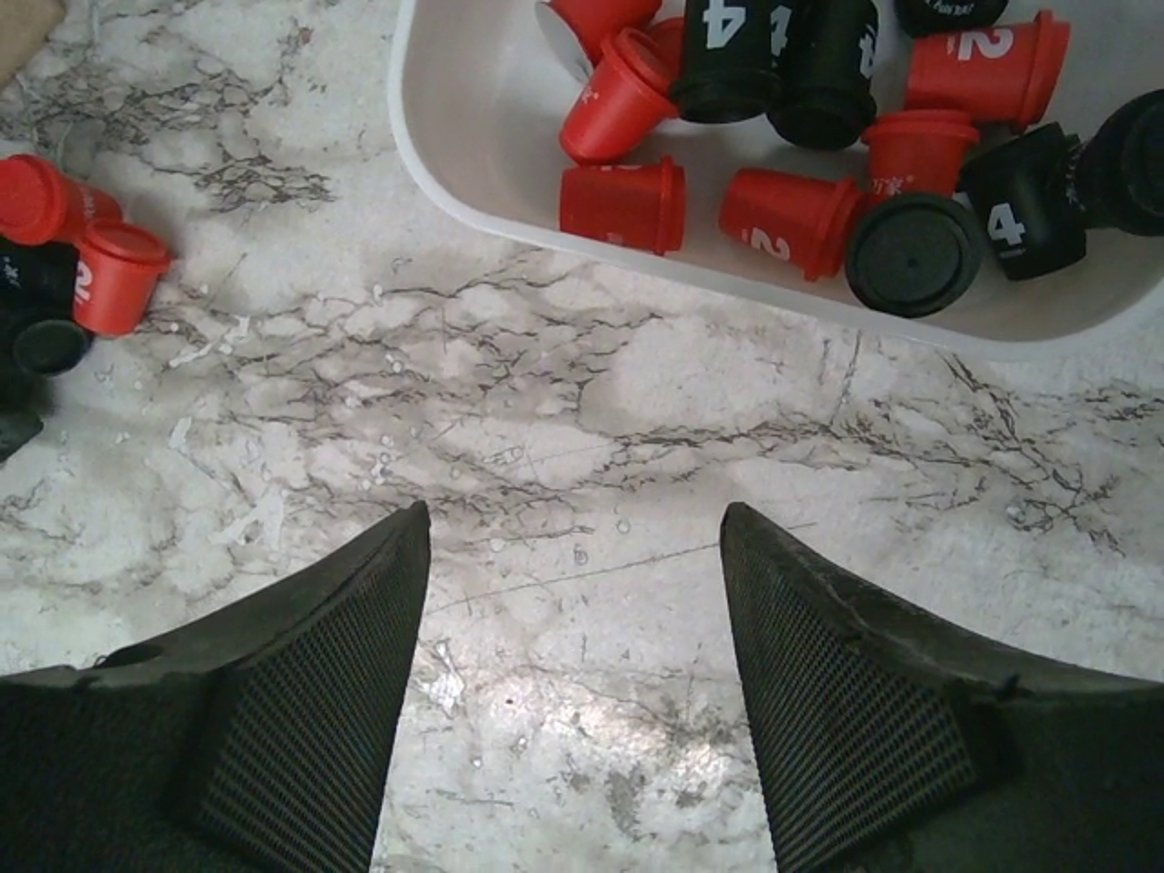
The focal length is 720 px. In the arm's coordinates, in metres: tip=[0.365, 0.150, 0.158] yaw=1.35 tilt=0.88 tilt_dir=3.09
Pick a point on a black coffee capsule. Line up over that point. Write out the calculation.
Black coffee capsule: pixel (1015, 186)
Going straight down, the gripper lands at: (644, 478)
Error right in the picture ≈ 0.123 m
Error up in the picture ≈ 0.097 m
Picture right, in the arm's axes = (cos(yaw), sin(yaw)) = (cos(1.35), sin(1.35)) = (0.219, 0.976)
Picture up, in the arm's axes = (-sin(yaw), cos(yaw)) = (-0.976, 0.219)
Move = error right × picture right + error up × picture up = 0.123 × (0.219, 0.976) + 0.097 × (-0.976, 0.219) = (-0.068, 0.141) m
Target = tip + move = (0.365, 0.150) + (-0.068, 0.141) = (0.297, 0.291) m
Length of the move = √((-0.068)² + 0.141²) = 0.157 m
Lined up before the move (within 0.02 m)? 0.157 ≥ 0.02, so no
